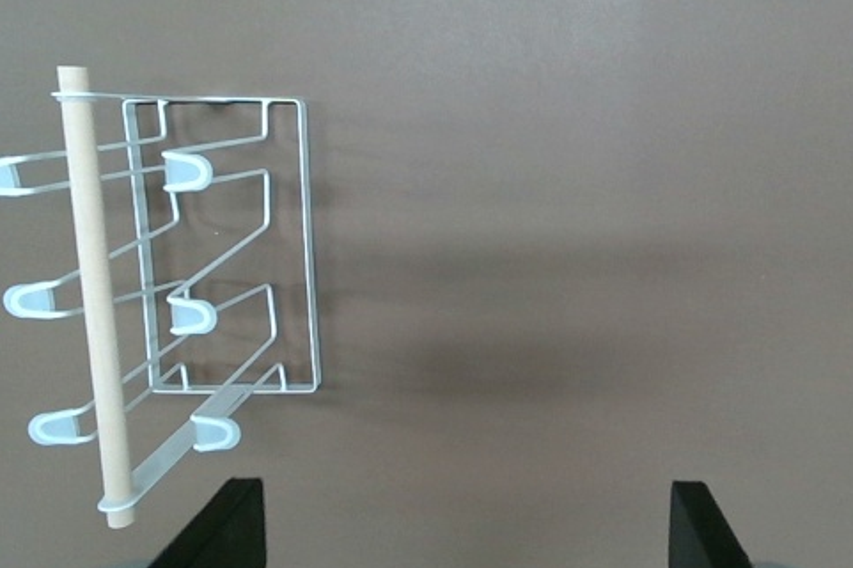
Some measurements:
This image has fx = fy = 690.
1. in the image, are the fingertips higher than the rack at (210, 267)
No.
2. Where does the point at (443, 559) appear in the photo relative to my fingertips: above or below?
Below.
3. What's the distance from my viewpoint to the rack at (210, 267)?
About 49 centimetres.
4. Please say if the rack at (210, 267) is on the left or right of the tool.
Left.
